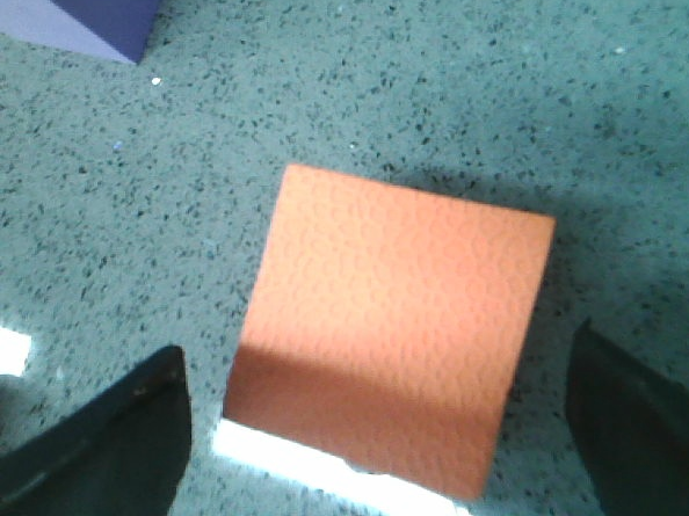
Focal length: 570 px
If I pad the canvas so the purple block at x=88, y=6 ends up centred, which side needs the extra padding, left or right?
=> Left
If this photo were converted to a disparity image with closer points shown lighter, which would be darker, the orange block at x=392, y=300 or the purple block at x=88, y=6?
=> The purple block
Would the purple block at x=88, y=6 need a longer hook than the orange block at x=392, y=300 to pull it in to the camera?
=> Yes
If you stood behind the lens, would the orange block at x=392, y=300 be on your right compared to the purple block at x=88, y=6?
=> Yes
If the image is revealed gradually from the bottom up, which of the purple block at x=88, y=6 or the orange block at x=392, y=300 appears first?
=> The orange block
